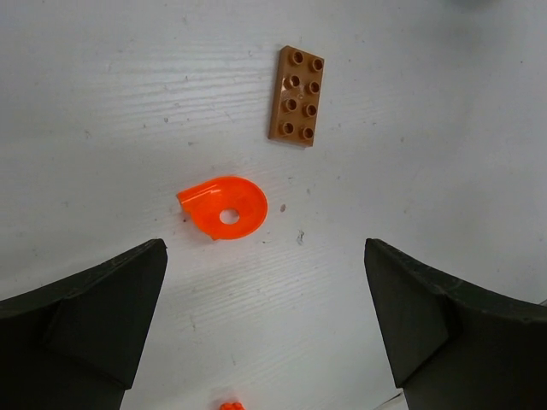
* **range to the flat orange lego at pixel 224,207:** 21.8 centimeters
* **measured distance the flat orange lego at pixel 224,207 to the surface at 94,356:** 13.3 centimeters
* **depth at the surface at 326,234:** 26.4 centimeters
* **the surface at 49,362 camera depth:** 7.5 centimeters
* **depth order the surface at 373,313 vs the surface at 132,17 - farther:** the surface at 373,313
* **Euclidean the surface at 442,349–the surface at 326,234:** 18.3 centimeters
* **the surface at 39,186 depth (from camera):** 17.7 centimeters
